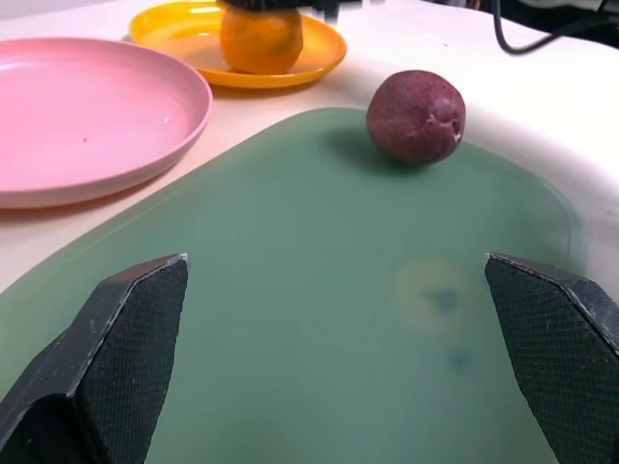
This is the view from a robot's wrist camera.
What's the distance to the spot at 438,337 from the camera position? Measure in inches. Approx. 7.2 in.
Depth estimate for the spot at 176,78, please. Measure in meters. Approx. 0.314 m.
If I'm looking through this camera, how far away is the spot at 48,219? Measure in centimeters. Approx. 21.4 cm.
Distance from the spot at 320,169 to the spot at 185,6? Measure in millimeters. Approx. 283 mm.
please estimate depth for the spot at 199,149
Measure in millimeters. Approx. 278 mm.
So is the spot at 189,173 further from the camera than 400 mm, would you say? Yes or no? No.
